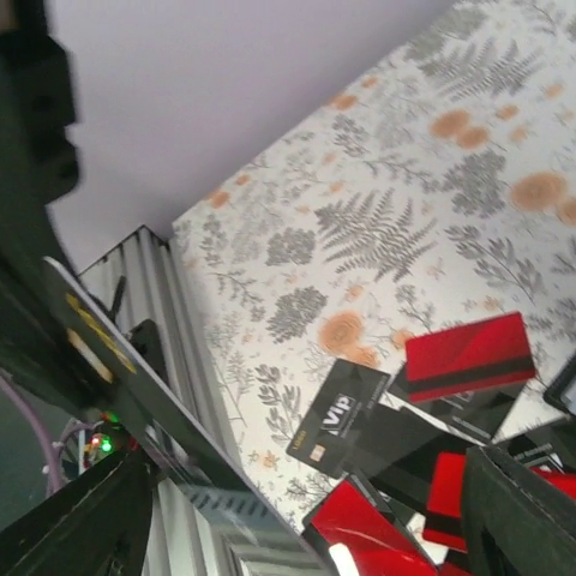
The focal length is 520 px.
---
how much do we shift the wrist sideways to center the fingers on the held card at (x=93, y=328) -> Something like 3.8 cm left.
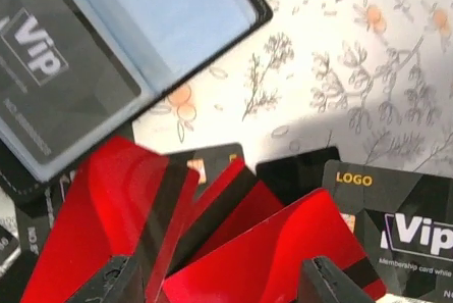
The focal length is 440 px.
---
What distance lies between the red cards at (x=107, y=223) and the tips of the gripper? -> 11.0 cm, roughly.
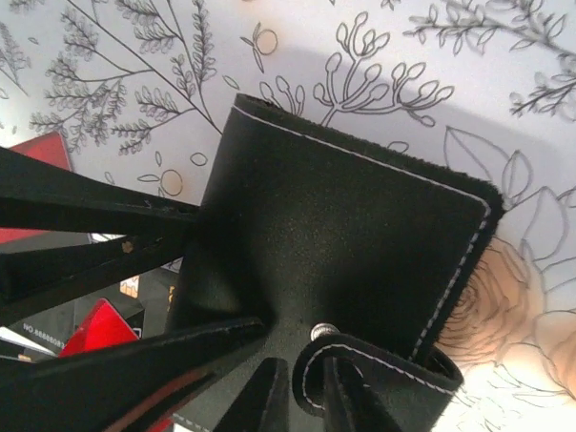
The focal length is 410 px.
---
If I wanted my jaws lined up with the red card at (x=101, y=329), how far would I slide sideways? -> Approximately 8.4 cm left.
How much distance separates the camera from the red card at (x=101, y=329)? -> Roughly 16.1 cm.
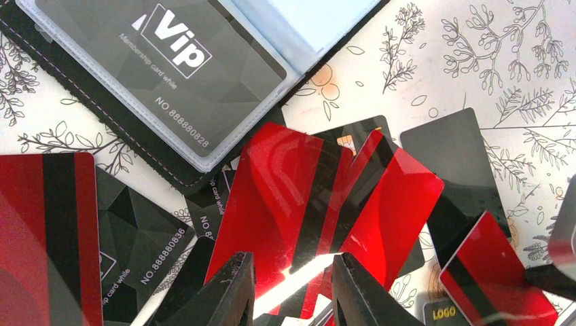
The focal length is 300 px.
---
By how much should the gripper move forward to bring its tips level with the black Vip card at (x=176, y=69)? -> Something like 5.3 cm.
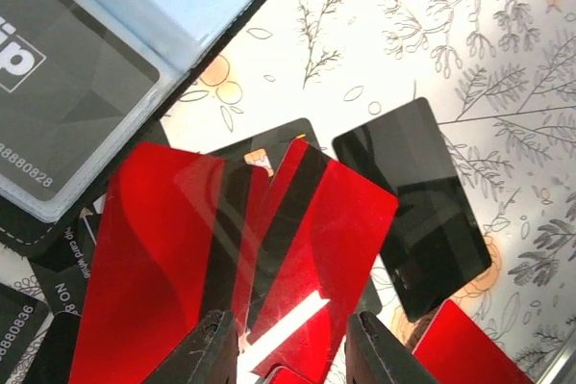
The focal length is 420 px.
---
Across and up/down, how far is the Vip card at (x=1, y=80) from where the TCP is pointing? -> 8.5 cm left and 4.8 cm up, roughly.
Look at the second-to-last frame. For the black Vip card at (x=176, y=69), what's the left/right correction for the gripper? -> For the black Vip card at (x=176, y=69): 4.9 cm left.
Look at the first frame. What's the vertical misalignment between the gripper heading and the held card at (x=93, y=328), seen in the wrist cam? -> Offset is 2.7 cm up.
